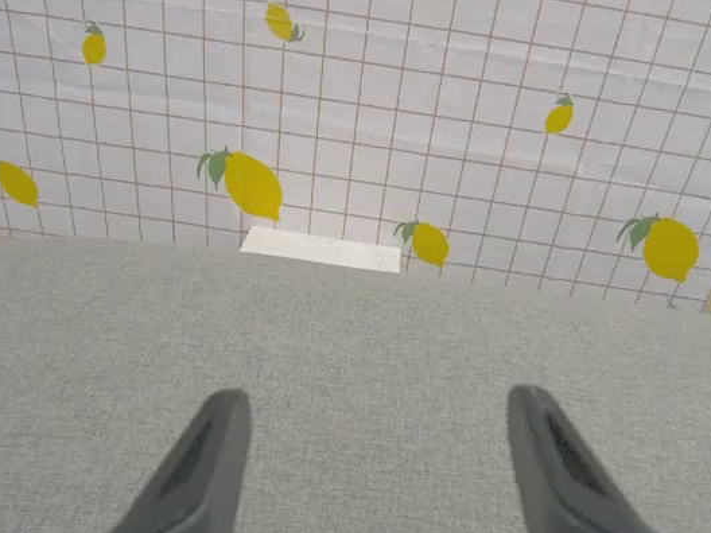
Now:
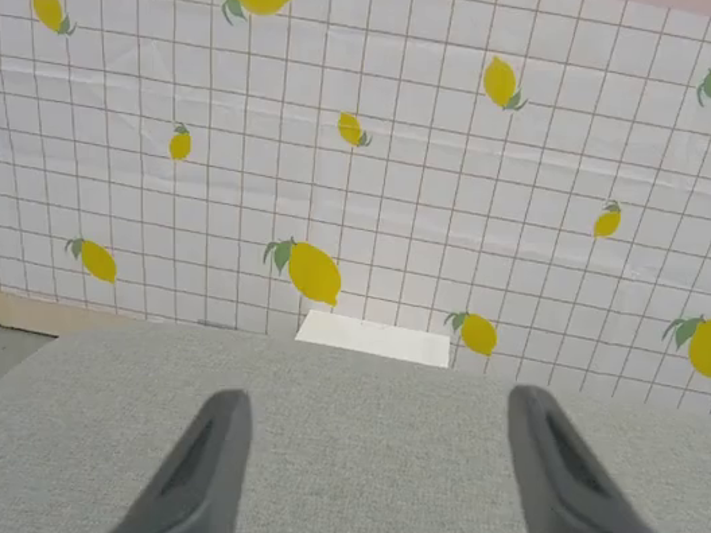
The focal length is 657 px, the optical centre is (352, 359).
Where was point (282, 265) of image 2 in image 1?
[218, 179]
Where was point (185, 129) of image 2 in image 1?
[98, 30]
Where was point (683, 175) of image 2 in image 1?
[637, 63]
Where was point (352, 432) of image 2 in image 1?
[281, 340]
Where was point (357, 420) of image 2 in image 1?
[287, 328]
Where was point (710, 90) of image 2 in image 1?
out of view
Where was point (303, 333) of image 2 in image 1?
[245, 251]
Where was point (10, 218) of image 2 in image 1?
out of view
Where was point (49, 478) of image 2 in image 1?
out of view
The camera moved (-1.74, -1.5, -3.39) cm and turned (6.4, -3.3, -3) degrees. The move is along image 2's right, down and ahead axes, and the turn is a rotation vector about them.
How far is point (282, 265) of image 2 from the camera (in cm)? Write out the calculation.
Same point in image 1: (218, 179)
Lens distortion: small
Without the rotation = (218, 179) rotated by (-6.4, 3.3, 3) degrees = (267, 252)
Shift in x = 267 - 282 = -15 px
Pixels from centre = 267 - 352 = -85 px
Depth = (focal length · move right - pixels from centre · move ahead) / shift = (657 · (-1.74) - (-85) · (-3.39)) / (-15) = (-1143.18 - 288.15) / (-15) = -1431.33 / (-15) = 95.4 cm
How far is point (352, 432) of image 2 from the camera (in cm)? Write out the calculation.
Same point in image 1: (281, 340)
Lens distortion: small
Without the rotation = (281, 340) rotated by (-6.4, 3.3, 3) degrees = (318, 411)
Shift in x = 318 - 352 = -34 px
Pixels from centre = 318 - 352 = -34 px
Depth = (focal length · move right - pixels from centre · move ahead) / shift = (657 · (-1.74) - (-34) · (-3.39)) / (-34) = (-1143.18 - 115.26) / (-34) = -1258.44 / (-34) = 37.0 cm
